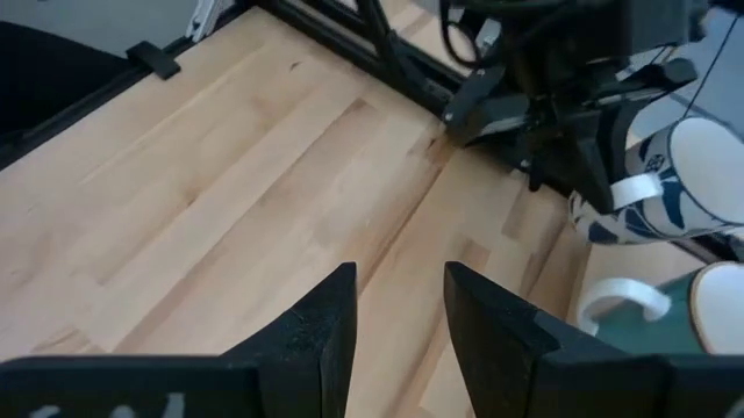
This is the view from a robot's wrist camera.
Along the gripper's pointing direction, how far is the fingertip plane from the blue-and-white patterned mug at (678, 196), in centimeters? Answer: Approximately 14.6 centimeters.
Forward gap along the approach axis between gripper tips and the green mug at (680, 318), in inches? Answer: Approximately 4.0 inches.
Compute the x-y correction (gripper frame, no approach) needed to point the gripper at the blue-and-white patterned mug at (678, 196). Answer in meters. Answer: Right: 0.201 meters, then down: 0.025 meters.
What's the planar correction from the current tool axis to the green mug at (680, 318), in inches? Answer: Right: 7.4 inches, then down: 3.6 inches.
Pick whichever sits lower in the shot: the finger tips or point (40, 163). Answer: The finger tips.
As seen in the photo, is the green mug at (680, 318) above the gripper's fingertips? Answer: No.
